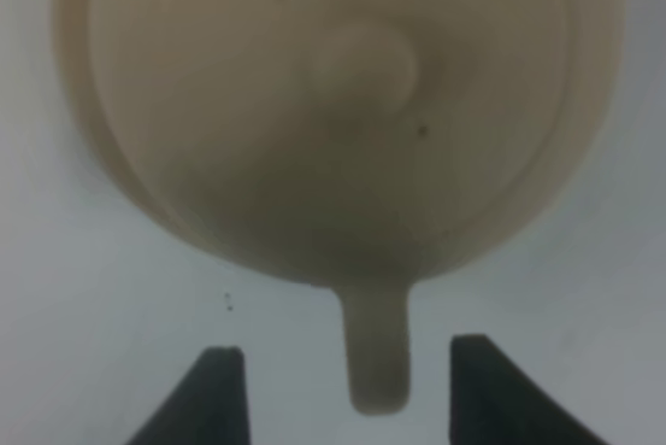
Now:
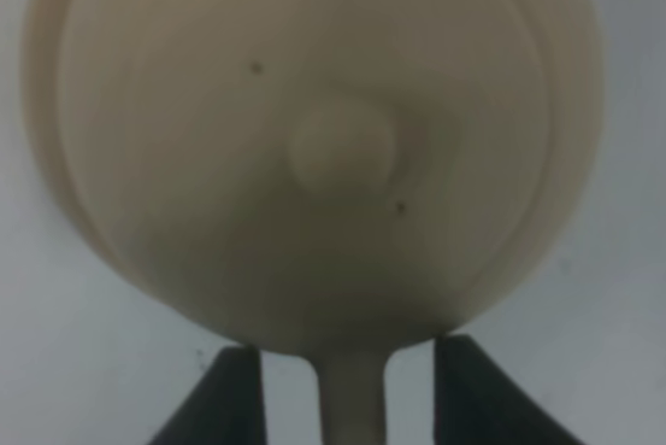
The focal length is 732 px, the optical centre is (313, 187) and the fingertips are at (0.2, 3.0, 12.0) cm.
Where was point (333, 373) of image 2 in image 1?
[355, 302]
